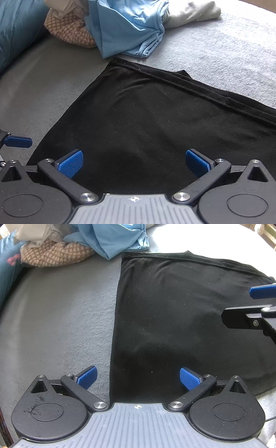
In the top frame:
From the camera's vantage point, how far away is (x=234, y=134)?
0.198 meters

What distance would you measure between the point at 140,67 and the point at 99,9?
0.162 m

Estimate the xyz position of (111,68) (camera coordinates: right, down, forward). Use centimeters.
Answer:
(-4.9, -8.1, 29.2)

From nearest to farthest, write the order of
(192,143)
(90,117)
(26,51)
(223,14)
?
(192,143) → (90,117) → (223,14) → (26,51)

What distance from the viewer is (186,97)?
242 mm

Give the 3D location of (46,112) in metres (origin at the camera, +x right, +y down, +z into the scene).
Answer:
(-0.181, 0.001, 0.283)

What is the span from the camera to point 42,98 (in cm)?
30.9

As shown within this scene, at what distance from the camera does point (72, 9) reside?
0.366 meters

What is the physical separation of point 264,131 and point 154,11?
1.065 feet

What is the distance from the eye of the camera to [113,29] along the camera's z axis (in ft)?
1.029

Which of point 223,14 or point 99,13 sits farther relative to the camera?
point 223,14

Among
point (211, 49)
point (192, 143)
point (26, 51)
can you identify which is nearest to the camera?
point (192, 143)

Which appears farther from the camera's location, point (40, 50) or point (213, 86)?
point (40, 50)

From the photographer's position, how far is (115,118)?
0.241 m

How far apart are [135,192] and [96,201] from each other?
14.5 cm

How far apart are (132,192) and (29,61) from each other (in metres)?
0.503

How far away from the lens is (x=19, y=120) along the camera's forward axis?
28.9cm

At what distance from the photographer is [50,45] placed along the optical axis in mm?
447

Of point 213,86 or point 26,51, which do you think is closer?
point 213,86

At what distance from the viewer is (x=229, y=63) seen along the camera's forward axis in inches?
10.81

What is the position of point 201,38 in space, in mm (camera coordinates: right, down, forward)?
(147, -170, 329)

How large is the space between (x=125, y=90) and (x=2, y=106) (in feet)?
1.203

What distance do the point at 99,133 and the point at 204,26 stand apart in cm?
37.2
